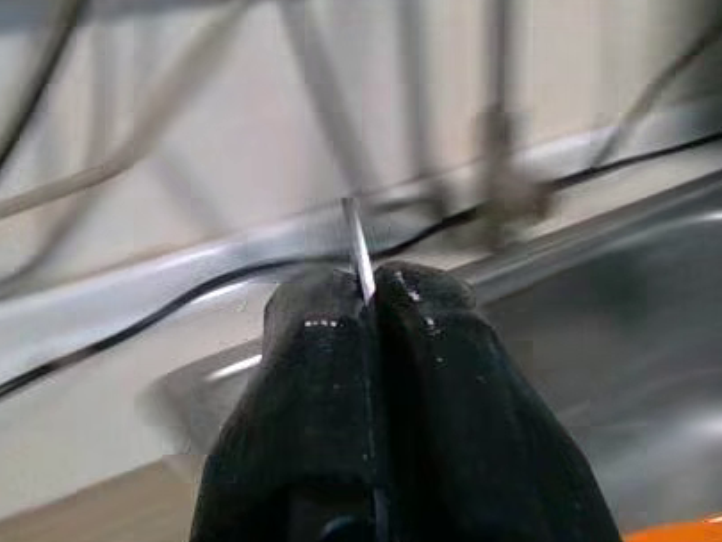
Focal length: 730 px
Out of the spot at (435, 355) and the spot at (152, 273), which is closer in?
The spot at (435, 355) is in front.
what depth is the spot at (86, 131) at
[cm] Round it.
Maybe 38cm.
Give the 3D distance separating the spot at (86, 131) and the spot at (435, 355). [cm] Round it.
About 35cm.
I want to know how far the spot at (492, 114) is from the camera. [cm] Round it.
It's 46cm away.
Tell me the distance between the camera and the spot at (232, 132). [cm] Round it.
Around 43cm.
Which is more close to camera, the spot at (54, 191) or the spot at (492, 91)?
The spot at (54, 191).
distance from the spot at (54, 191) to the spot at (492, 91) (cm)? Round it.
It's about 27cm.
